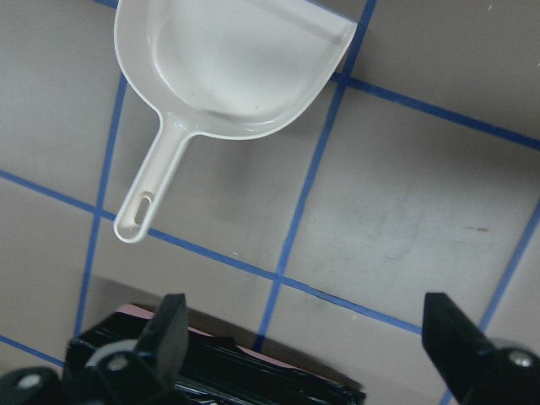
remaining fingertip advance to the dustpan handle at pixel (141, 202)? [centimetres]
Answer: 23.9
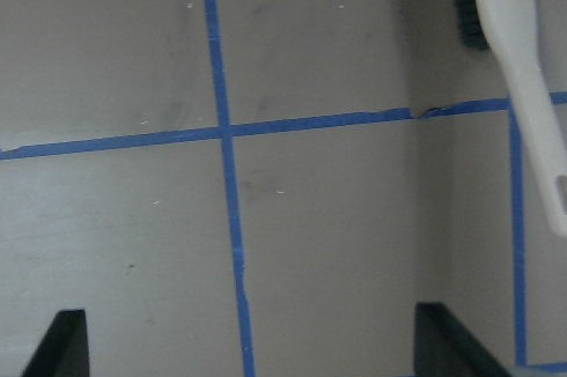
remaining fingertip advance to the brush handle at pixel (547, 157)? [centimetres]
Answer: 20.9
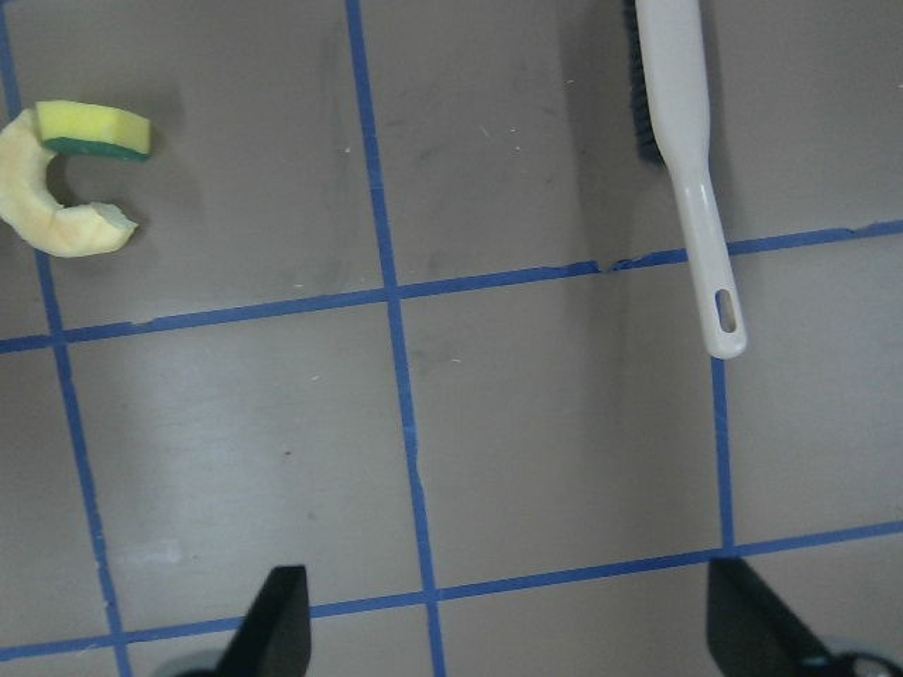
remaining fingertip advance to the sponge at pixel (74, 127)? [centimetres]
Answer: 26.5
